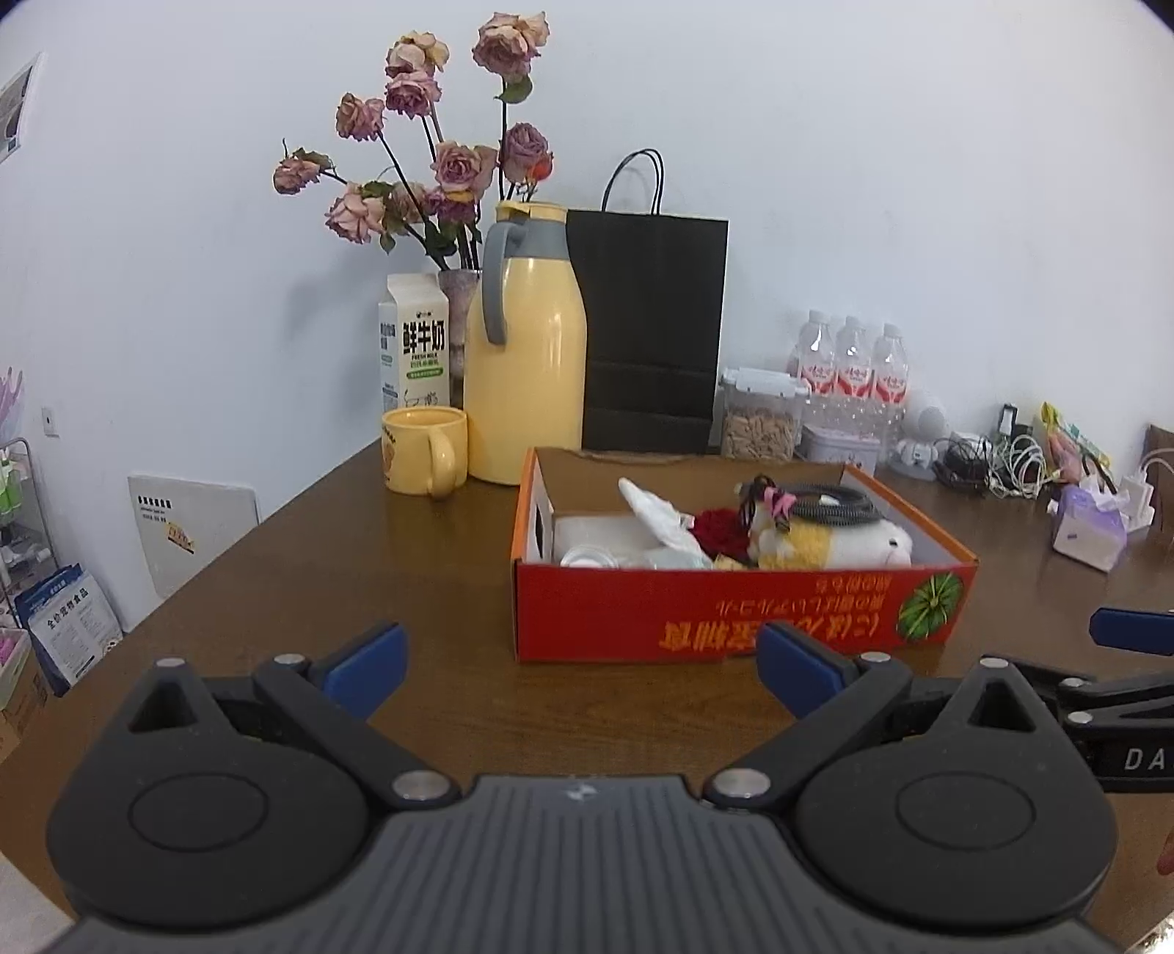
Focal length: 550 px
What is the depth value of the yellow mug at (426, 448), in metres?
0.542 m.
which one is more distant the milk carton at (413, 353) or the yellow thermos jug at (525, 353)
The milk carton.
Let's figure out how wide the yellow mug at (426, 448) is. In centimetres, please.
9.5 cm.
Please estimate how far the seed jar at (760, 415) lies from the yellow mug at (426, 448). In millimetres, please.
416 mm.
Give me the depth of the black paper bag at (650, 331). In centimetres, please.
68.0 cm.
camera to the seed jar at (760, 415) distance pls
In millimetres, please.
680 mm.
